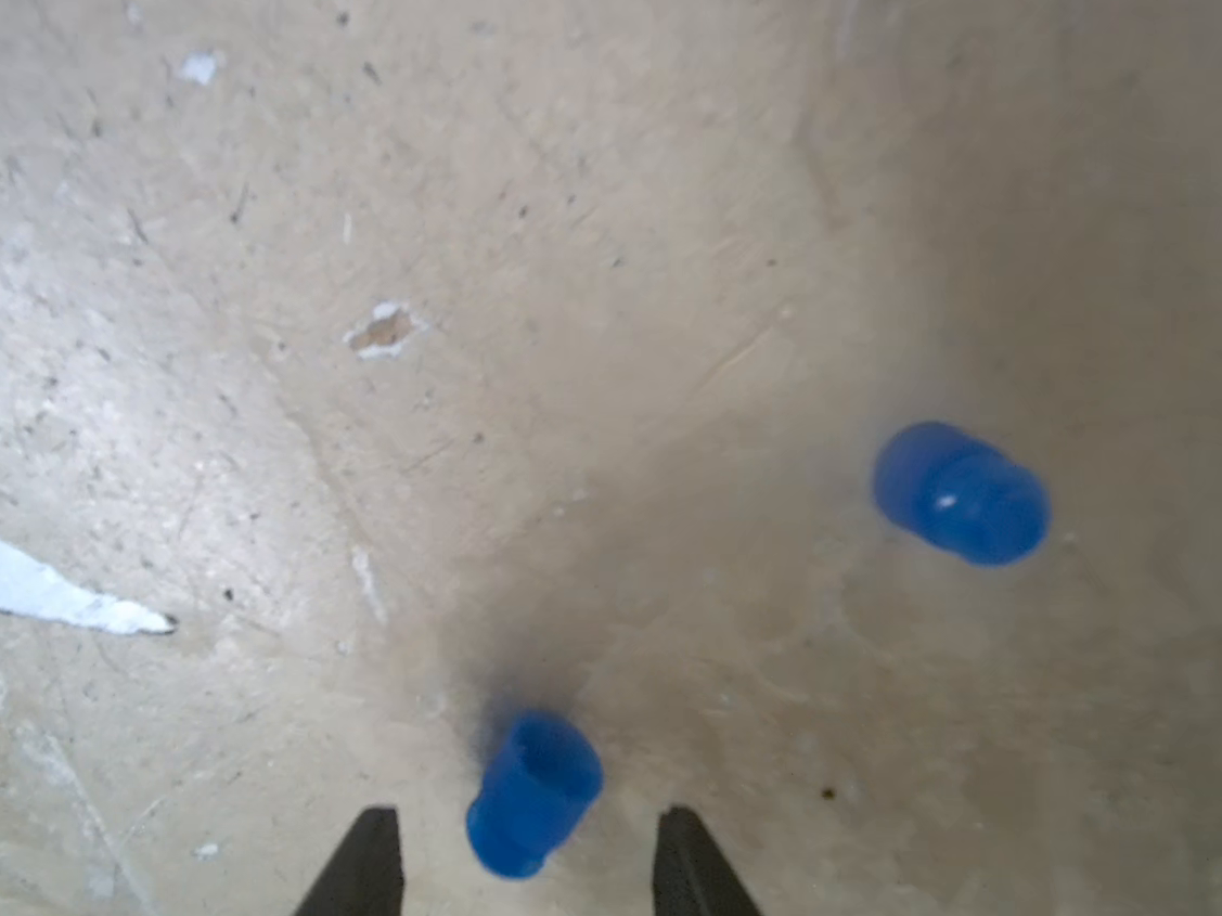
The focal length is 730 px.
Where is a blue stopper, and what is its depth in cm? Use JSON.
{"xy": [540, 790], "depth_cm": 10.7}
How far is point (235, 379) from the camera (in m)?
0.10
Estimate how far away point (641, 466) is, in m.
0.11
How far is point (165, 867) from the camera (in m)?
0.12
